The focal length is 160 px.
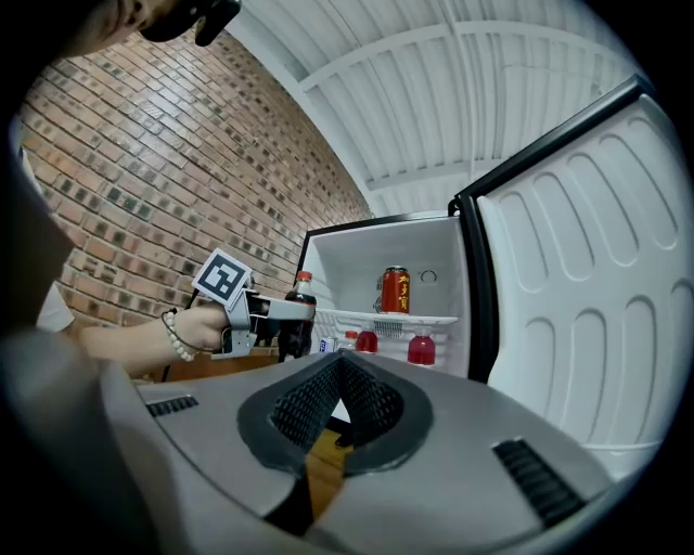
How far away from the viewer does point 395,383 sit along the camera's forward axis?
0.224 feet

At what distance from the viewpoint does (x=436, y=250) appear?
404 millimetres

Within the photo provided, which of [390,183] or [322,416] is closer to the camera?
[322,416]

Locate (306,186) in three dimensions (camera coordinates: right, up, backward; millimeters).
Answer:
(-275, 587, -1006)

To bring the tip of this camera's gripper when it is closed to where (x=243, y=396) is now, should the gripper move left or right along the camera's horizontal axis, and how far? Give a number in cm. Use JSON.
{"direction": "left", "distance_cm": 3.7}

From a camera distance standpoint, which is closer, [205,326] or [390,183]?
[205,326]

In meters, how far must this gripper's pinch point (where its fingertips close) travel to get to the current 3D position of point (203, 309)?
0.206

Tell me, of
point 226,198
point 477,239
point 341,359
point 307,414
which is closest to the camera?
point 307,414

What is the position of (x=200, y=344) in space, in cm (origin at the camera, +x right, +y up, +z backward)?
(-20.2, -9.6, -17.0)

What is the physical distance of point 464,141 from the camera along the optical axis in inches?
47.44

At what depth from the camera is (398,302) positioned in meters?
0.352

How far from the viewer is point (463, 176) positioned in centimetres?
152.0

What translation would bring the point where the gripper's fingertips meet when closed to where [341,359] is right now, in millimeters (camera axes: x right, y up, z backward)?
(3, -2, 8)

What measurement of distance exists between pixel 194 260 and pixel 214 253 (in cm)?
48.8

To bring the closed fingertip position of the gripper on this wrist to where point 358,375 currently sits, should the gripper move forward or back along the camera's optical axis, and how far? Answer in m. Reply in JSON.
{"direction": "back", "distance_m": 0.021}

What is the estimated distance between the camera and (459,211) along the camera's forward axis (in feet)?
0.940

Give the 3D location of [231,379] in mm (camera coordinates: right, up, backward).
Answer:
(-57, -52, -63)

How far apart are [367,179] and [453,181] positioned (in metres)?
1.119

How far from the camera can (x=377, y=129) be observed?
1324 mm

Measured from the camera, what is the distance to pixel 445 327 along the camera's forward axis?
383 millimetres

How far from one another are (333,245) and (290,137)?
96.1 centimetres

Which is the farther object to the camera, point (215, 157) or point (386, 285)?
point (215, 157)

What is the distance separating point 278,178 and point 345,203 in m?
0.739

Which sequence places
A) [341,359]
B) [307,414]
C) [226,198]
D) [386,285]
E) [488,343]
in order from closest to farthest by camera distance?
[307,414] → [341,359] → [488,343] → [386,285] → [226,198]

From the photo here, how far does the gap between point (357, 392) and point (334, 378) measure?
1.8 centimetres

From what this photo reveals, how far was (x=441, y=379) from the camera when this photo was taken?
6.7 centimetres

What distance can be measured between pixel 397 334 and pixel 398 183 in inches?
76.91
